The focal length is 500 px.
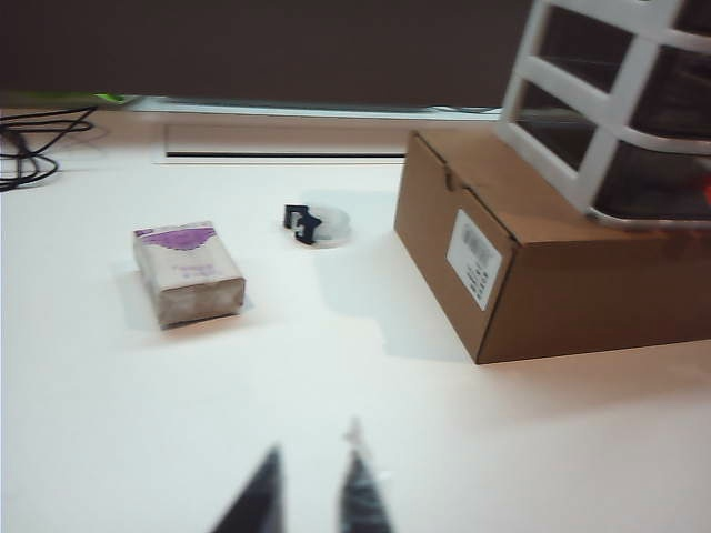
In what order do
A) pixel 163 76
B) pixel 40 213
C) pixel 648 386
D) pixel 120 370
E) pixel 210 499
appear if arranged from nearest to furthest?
pixel 210 499 < pixel 120 370 < pixel 648 386 < pixel 40 213 < pixel 163 76

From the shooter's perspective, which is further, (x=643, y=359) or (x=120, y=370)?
(x=643, y=359)

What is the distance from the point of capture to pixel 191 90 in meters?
0.62

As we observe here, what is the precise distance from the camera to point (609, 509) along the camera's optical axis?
0.25m

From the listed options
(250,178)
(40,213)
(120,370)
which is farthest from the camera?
(250,178)

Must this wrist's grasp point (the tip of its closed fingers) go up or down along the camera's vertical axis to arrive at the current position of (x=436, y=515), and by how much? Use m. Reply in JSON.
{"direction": "down", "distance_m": 0.076}

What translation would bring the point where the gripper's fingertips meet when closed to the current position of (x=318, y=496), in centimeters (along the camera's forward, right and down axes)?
(13.8, -1.2, 6.8)

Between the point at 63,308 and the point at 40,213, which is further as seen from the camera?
the point at 40,213

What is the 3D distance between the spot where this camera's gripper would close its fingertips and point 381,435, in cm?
17.8

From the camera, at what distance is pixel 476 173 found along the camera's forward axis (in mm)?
338

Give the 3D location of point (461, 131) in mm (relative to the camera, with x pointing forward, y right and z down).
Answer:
(405, 78, -109)

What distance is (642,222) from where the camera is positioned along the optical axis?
296 mm

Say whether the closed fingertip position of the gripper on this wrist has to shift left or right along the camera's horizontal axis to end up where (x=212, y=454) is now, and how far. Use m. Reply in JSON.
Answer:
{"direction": "left", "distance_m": 0.064}

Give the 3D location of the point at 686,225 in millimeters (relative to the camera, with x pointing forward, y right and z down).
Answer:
(304, 192, -25)

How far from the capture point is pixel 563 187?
1.075 ft

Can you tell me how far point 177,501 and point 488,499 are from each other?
0.14 metres

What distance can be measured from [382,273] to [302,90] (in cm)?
36.8

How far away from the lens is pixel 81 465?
230 millimetres

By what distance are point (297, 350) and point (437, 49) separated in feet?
1.71

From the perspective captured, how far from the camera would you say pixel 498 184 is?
327mm

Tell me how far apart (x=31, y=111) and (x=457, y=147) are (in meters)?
0.48

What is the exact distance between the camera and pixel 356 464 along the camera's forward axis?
24.9cm

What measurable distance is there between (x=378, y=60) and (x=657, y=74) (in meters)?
0.46

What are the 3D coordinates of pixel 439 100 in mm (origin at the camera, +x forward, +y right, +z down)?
(723, 106, -240)

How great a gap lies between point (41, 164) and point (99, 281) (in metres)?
0.20

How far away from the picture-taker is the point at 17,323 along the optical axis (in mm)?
297
